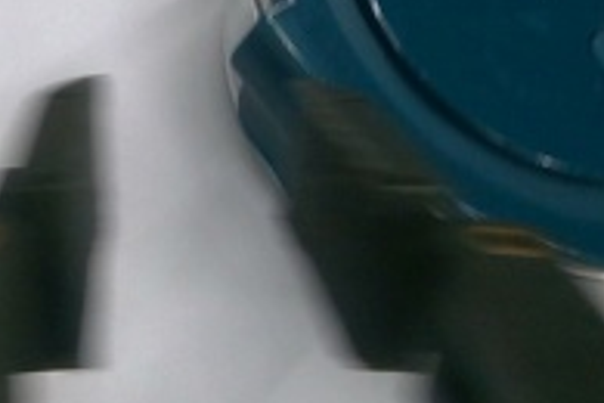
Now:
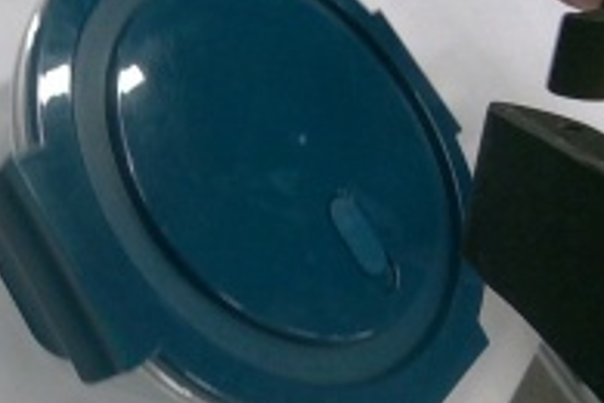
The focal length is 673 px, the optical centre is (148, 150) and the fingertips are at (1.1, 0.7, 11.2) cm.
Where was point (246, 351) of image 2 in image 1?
[524, 191]
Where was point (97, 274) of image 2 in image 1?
[363, 120]
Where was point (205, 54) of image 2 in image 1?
out of view
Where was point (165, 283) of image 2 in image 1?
[434, 129]
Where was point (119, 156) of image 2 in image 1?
[364, 8]
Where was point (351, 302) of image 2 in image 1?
out of view
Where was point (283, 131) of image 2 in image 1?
out of view
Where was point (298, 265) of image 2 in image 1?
[568, 104]
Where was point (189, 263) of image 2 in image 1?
[454, 108]
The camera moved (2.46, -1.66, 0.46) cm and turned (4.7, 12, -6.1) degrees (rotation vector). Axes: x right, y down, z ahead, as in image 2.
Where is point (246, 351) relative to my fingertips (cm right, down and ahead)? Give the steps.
Match in image 1: (524, 191)
Lens distortion: small
With the camera's turn undone = (524, 191) rotated by (-4.7, -12, 6.1) degrees = (351, 271)
Shift in x = 351 - 246 = 105 px
Pixels from centre = 351 - 148 = 203 px
Depth = (focal length * move right - pixels from centre * move ahead) / shift = (673 * 2.46 - 203 * 0.46) / 105 = (1655.58 - 93.38) / 105 = 1562.2 / 105 = 14.9 cm
Right of the camera = (x - centre x) * depth / focal length = (246 - 148) * 14.9 / 673 = 2.2 cm
Down from the camera = (y - centre y) * depth / focal length = (351 - 150) * 14.9 / 673 = 4.5 cm
Offset = (right, down, depth) - fingertips = (2.2, 4.5, 14.9) - (1.1, 0.7, 11.2) = (1.1, 3.8, 3.7) cm
Would the fingertips close on that exact spot? no
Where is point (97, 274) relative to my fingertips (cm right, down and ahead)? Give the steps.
Match in image 1: (363, 120)
Lens distortion: small
With the camera's turn undone = (363, 120) rotated by (-4.7, -12, 6.1) degrees = (215, 190)
Shift in x = 215 - 97 = 118 px
Pixels from centre = 215 - 148 = 67 px
Depth = (focal length * move right - pixels from centre * move ahead) / shift = (673 * 2.46 - 67 * 0.46) / 118 = (1655.58 - 30.82) / 118 = 1624.76 / 118 = 13.8 cm
Right of the camera = (x - centre x) * depth / focal length = (97 - 148) * 13.8 / 673 = -1.0 cm
Down from the camera = (y - centre y) * depth / focal length = (274 - 150) * 13.8 / 673 = 2.5 cm
Offset = (right, down, depth) - fingertips = (-1.0, 2.5, 13.8) - (1.1, 0.7, 11.2) = (-2.1, 1.8, 2.6) cm
Would the fingertips close on that exact spot? no
